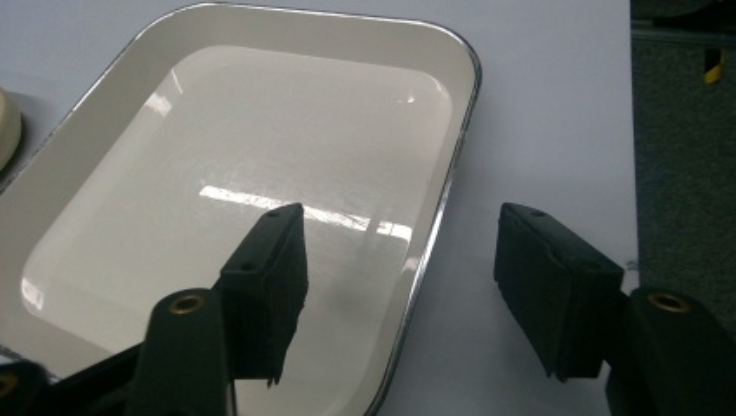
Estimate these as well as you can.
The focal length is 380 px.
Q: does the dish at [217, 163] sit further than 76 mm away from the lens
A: yes
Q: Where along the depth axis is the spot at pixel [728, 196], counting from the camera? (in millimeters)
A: 786 mm
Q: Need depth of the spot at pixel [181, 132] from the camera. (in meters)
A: 0.163 m
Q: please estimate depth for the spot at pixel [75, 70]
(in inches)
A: 7.7 in
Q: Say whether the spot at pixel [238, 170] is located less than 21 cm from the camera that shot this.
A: yes
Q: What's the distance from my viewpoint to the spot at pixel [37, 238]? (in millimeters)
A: 142 mm
